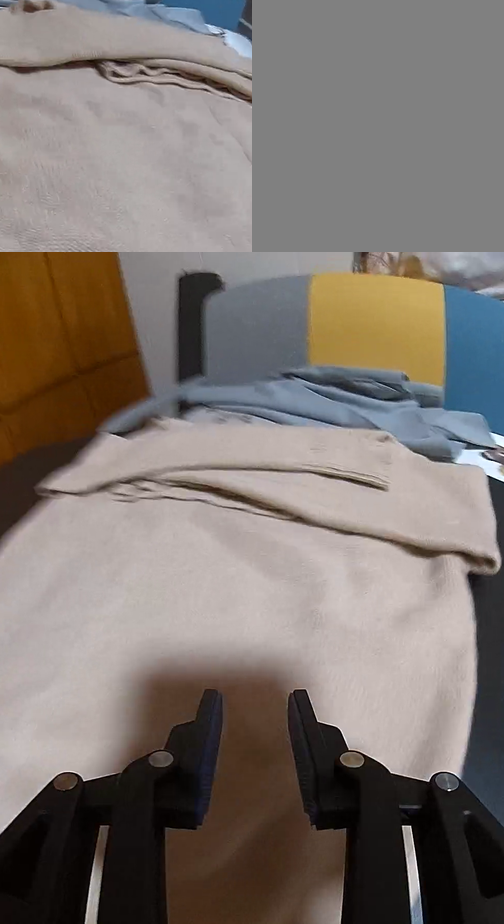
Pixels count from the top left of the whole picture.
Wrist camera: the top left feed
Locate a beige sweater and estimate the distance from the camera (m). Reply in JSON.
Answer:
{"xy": [109, 176], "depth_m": 0.171}

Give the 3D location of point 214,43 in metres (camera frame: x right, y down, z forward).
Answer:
(0.132, -0.129, 0.422)

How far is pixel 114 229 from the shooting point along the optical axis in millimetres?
142

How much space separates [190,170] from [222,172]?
2.9 centimetres

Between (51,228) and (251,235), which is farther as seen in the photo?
(251,235)

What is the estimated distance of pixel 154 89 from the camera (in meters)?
0.275

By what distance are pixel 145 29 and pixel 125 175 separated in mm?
229

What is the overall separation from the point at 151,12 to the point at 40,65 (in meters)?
0.675

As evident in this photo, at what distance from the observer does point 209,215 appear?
0.554 ft

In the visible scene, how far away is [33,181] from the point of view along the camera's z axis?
0.151 meters

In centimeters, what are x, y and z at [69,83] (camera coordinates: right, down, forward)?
(-4.6, -3.7, 23.9)

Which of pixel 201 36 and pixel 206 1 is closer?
pixel 201 36

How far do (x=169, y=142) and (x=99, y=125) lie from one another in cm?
5.3

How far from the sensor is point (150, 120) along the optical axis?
0.231 metres

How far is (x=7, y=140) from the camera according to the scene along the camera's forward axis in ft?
0.552

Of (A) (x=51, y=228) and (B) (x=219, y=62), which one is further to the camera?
(B) (x=219, y=62)

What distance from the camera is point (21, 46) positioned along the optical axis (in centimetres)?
25.0

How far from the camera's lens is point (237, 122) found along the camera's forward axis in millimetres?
279
